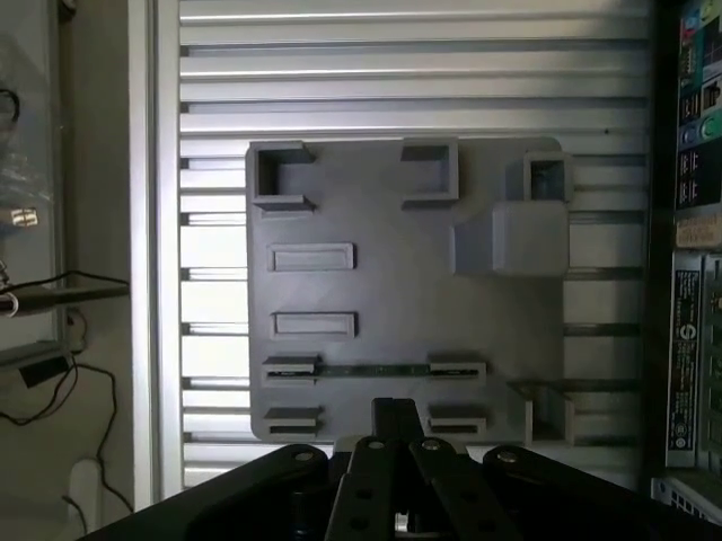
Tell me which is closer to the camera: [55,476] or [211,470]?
[211,470]

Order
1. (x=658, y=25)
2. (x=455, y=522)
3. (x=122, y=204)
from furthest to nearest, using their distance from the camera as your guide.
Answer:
(x=122, y=204) > (x=658, y=25) > (x=455, y=522)

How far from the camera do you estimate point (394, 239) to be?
0.30m

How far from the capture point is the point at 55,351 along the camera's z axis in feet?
3.51

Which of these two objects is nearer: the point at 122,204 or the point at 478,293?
the point at 478,293

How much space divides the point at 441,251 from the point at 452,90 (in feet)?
0.38

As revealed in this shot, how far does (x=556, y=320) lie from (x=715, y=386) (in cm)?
10.2

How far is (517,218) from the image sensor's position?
6.49 inches

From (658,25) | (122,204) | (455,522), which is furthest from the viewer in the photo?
(122,204)

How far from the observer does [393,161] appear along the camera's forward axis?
0.30 metres

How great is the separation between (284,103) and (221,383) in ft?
0.68

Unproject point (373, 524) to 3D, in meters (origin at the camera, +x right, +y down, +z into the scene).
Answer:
(0.002, 0.042, 0.074)

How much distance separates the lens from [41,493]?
1239 mm

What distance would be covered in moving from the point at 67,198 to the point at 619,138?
1.31 meters

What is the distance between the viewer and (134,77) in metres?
0.32

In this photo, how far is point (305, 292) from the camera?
12.06 inches

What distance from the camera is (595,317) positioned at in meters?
0.31

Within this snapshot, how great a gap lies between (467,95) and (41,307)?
17.30 inches

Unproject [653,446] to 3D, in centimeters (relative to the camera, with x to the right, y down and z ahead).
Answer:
(19.7, 11.5, 29.4)

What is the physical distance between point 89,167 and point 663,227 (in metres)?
1.31

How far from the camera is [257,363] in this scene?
31.2cm

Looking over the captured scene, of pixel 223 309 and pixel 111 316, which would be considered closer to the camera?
pixel 223 309

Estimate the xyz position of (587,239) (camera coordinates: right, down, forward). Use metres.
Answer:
(0.159, -0.025, 0.309)
